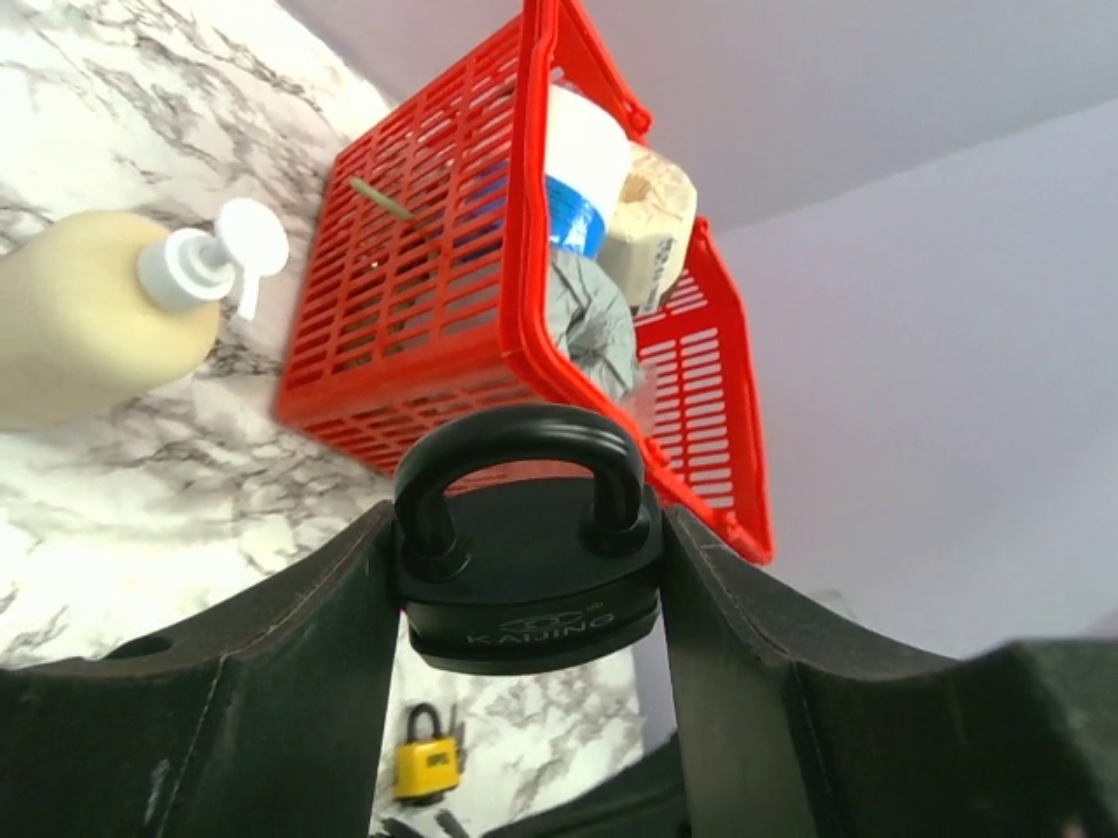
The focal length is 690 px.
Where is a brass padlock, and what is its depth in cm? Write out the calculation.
Position in the image: (428, 772)
Endpoints: (395, 754), (458, 754)
Span in pixels = 458 - 395 = 63 px
True span: about 4.8 cm
Distance = focal length * true span / span in pixels = 690 * 4.8 / 63 = 52.6 cm
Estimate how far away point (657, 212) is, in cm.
54.3
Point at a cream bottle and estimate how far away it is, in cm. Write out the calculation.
Position in the image: (110, 297)
Endpoints: (134, 215), (148, 390)
Span in pixels = sqrt((148 - 134)^2 + (390 - 215)^2) = 176 px
True span: about 7.4 cm
Distance = focal length * true span / span in pixels = 690 * 7.4 / 176 = 29.0 cm
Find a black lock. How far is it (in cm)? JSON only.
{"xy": [530, 575], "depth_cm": 12.2}
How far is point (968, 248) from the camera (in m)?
0.841
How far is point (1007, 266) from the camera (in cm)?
81.6
